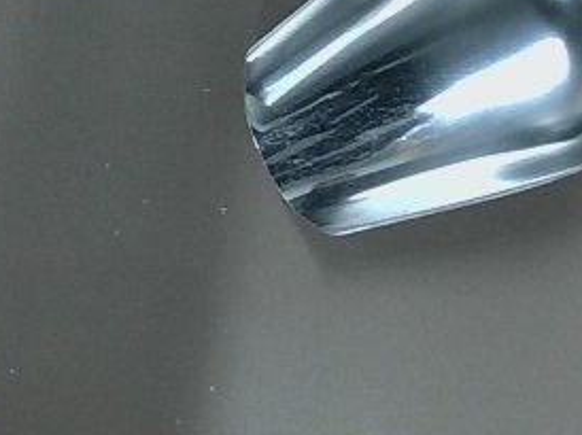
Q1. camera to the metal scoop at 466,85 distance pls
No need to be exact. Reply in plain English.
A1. The picture puts the metal scoop at 466,85 at a depth of 13 inches.

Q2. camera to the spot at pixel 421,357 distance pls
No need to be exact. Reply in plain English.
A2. The picture puts the spot at pixel 421,357 at a depth of 14 inches.

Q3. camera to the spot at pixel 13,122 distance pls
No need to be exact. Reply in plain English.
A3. The picture puts the spot at pixel 13,122 at a depth of 14 inches.

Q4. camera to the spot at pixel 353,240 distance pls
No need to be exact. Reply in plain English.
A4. The picture puts the spot at pixel 353,240 at a depth of 14 inches.

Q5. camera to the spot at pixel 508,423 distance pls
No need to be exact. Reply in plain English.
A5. The picture puts the spot at pixel 508,423 at a depth of 14 inches.

